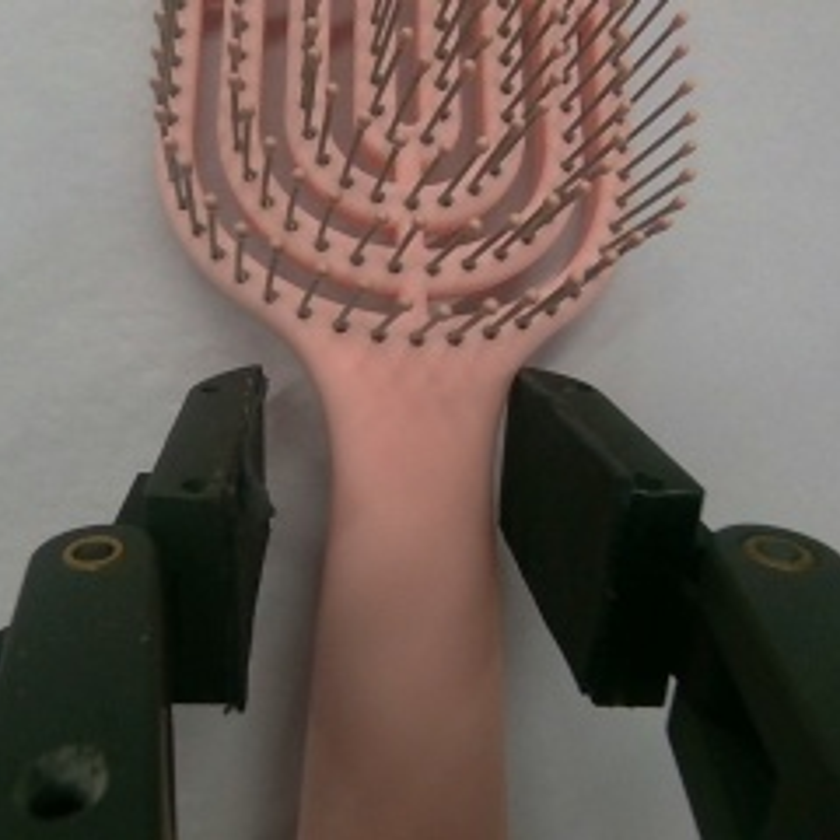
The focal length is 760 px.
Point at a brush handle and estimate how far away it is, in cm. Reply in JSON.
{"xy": [404, 764], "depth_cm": 8.6}
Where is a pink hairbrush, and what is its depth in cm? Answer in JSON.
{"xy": [425, 148], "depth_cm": 9.7}
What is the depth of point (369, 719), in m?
0.088
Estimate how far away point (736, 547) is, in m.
0.069
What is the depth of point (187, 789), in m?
0.111
